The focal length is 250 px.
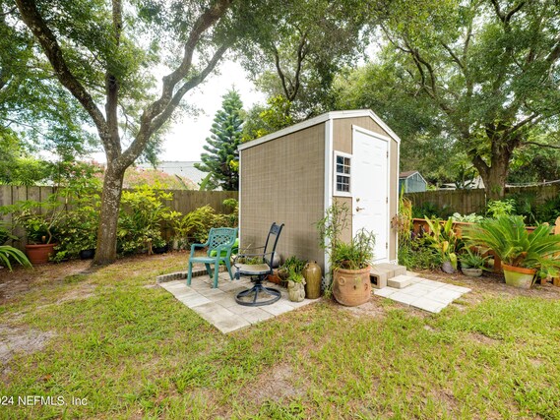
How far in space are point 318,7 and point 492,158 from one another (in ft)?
24.3

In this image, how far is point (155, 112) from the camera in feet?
18.6

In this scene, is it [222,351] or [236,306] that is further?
[236,306]

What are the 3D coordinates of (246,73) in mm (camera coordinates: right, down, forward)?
(-954, -4042, 7317)

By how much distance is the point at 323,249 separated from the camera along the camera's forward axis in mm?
3723

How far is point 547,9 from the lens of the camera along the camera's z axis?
553 cm

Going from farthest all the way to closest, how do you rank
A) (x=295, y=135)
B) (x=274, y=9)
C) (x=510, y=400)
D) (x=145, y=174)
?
(x=145, y=174), (x=274, y=9), (x=295, y=135), (x=510, y=400)

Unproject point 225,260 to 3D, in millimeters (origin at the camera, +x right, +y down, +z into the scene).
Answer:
(-867, 820, 4077)

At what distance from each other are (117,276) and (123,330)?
245cm

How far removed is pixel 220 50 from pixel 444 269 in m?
6.99

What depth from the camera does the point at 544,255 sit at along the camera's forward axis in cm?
347

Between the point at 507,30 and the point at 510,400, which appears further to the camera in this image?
the point at 507,30

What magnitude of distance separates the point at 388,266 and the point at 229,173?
11.0m

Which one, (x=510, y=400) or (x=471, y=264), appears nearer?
(x=510, y=400)

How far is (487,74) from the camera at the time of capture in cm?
654

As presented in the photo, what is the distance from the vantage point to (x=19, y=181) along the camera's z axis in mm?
6273

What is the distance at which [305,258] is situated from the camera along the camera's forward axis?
4.03 m

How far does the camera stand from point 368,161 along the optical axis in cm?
431

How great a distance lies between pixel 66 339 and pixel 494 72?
1015cm

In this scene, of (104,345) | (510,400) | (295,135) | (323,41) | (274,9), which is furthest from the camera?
(323,41)

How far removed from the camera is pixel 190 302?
3.40 m

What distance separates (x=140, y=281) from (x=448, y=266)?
5734mm

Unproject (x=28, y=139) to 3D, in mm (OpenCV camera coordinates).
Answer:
(-7489, -2122, 7794)
